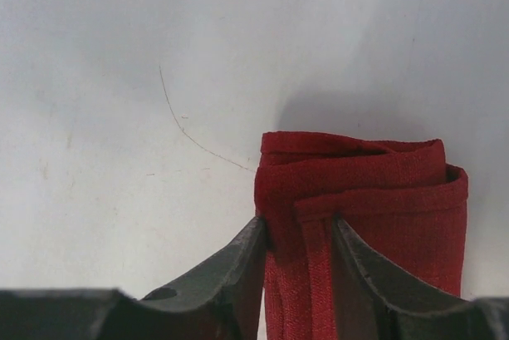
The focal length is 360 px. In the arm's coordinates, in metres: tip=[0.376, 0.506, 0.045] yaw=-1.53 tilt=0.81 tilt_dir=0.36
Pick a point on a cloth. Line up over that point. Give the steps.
Cloth: at (387, 183)
Where the gripper would land: (297, 224)
Gap right in the picture ~ 0.036 m
Gap up in the picture ~ 0.020 m
Picture right, in the arm's axes = (cos(yaw), sin(yaw)) = (cos(-1.53), sin(-1.53)) = (0.041, -0.999)
Picture up, in the arm's axes = (-sin(yaw), cos(yaw)) = (0.999, 0.041)
Move = gap right * picture right + gap up * picture up = 0.036 * (0.041, -0.999) + 0.020 * (0.999, 0.041) = (0.021, -0.035) m
Target = tip + move = (0.376, 0.506) + (0.021, -0.035) = (0.397, 0.471) m
Distance to move = sqrt(0.021**2 + (-0.035)**2) = 0.041 m
Lined up before the move (within 0.02 m)? 0.041 >= 0.02, so no
